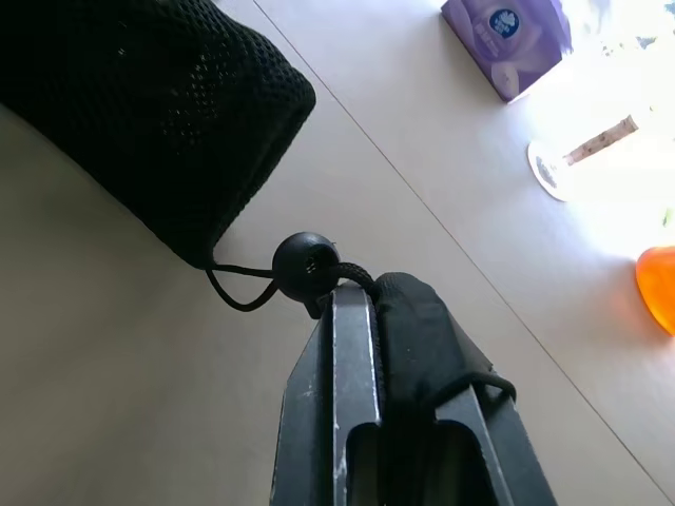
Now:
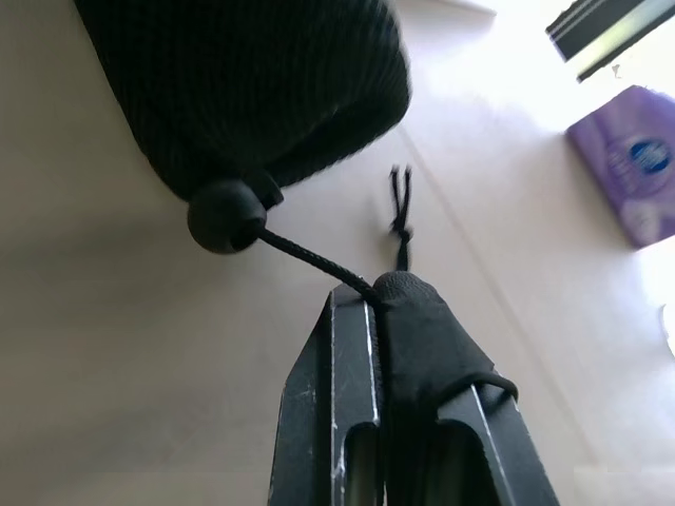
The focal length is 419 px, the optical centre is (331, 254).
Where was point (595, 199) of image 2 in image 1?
[469, 67]
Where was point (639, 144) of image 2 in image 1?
[495, 14]
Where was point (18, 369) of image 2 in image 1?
[113, 238]
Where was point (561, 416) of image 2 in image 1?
[444, 229]
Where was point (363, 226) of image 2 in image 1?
hidden
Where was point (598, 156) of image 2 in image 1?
[468, 29]
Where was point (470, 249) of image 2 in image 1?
[365, 127]
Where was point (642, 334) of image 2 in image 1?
[510, 168]
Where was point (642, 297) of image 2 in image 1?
[511, 140]
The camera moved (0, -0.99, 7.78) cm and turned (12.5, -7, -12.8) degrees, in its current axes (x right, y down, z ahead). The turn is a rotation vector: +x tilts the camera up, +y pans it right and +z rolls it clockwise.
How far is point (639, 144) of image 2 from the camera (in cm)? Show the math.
Same point in image 1: (495, 14)
Lens distortion: small
Corrected for the turn = (495, 14) rotated by (-12.5, 7, 12.8) degrees = (579, 157)
Shift in x = 579 − 639 = -60 px
Pixels from centre = 579 − 331 = 248 px
Depth = (focal length × move right − pixels from centre × move ahead) / shift = (419 × 0 − 248 × 7.78) / (-60) = (0 − 1929.44) / (-60) = -1929.44 / (-60) = 32.2 cm
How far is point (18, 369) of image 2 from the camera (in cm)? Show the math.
Same point in image 1: (113, 238)
Lens distortion: small
Corrected for the turn = (113, 238) rotated by (-12.5, 7, 12.8) degrees = (172, 288)
Shift in x = 172 − 18 = 154 px
Pixels from centre = 172 − 331 = -159 px
Depth = (focal length × move right − pixels from centre × move ahead) / shift = (419 × 0 − (-159) × 7.78) / 154 = (0 − (-1237.02)) / 154 = 1237.02 / 154 = 8.0 cm
